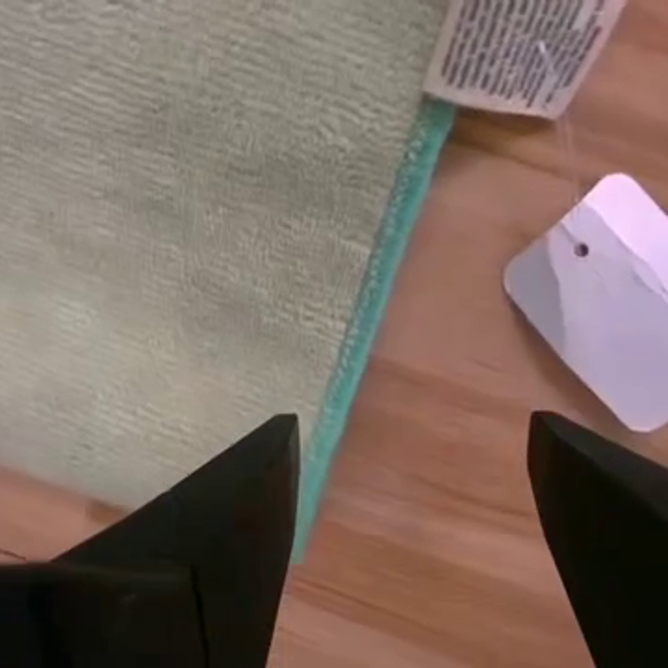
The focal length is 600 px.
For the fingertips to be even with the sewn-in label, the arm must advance 28 mm.
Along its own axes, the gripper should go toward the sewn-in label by 19 mm right and 67 mm up.
